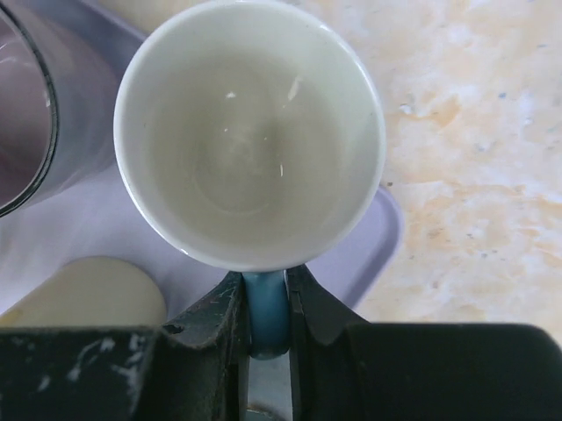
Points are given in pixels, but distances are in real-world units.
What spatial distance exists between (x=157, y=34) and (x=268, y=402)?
15.1 centimetres

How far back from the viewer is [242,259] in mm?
100

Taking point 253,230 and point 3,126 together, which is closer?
point 253,230

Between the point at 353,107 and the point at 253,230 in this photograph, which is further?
the point at 253,230

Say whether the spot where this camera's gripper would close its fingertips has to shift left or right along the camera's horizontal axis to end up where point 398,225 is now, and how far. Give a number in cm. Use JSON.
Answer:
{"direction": "right", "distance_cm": 8.1}

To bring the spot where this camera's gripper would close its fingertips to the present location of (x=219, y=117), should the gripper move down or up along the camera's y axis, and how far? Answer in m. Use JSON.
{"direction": "up", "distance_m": 0.061}

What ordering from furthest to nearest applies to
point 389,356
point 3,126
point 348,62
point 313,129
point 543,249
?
1. point 543,249
2. point 3,126
3. point 313,129
4. point 348,62
5. point 389,356

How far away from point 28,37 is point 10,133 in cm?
11.0

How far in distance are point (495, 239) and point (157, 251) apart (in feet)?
0.76

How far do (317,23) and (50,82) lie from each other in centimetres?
8.9

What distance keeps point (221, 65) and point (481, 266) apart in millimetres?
226

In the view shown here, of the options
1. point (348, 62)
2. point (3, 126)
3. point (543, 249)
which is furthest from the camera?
point (543, 249)

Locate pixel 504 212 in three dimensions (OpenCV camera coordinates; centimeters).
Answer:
(15.5, 0.0, 23.6)

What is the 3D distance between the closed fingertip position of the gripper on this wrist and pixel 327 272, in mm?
95

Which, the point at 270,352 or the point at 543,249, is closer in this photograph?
the point at 270,352

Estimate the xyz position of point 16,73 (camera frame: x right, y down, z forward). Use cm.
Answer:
(-14.0, -7.4, 18.0)

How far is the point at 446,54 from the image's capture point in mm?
204

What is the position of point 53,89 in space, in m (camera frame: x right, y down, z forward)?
(-0.075, -0.041, 0.113)

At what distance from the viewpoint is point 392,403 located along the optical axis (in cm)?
3.0

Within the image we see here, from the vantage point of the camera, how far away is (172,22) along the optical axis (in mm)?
97

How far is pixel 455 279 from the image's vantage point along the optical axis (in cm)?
24.7

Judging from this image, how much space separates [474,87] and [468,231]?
0.311 ft

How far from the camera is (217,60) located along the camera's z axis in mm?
118

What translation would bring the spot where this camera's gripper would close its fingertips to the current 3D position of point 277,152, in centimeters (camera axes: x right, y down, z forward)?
(0.2, -4.8, 0.7)

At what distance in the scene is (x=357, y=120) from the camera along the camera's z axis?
11.5 centimetres

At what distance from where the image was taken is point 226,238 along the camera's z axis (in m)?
0.12

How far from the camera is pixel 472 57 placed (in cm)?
20.6
